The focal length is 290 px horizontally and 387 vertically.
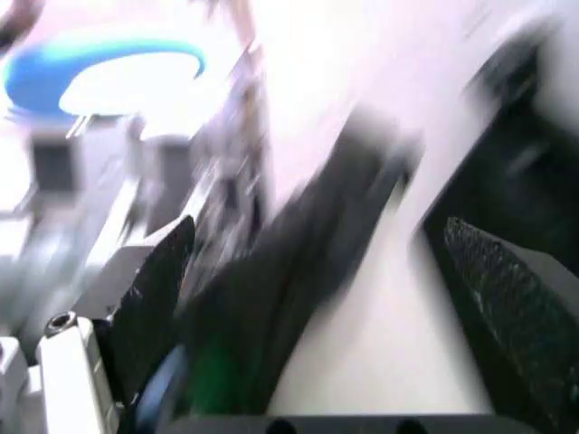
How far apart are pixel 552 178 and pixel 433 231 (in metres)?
0.152

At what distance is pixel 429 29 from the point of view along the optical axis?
50.0cm

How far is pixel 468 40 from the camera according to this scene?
1.460ft

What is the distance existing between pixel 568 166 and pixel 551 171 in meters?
0.016

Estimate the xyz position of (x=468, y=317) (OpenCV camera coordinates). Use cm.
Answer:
(27.3, 11.1, 43.6)

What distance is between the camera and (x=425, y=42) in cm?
50.8

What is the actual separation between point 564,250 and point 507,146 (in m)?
0.116

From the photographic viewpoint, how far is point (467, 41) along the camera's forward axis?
447 millimetres

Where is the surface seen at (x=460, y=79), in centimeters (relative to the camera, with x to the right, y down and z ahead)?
(27.7, -16.7, 46.0)

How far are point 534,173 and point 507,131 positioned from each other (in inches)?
2.06

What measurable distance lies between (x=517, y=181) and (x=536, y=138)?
0.043 m

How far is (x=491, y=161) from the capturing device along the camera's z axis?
404 millimetres

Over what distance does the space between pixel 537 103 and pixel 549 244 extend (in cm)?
13.2

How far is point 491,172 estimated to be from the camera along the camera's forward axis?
40.4 cm

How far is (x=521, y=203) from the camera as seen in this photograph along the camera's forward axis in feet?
1.246

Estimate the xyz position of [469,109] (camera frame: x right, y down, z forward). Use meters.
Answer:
(0.285, -0.128, 0.453)

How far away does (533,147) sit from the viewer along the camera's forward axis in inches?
14.38

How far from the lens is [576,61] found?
1.105 feet
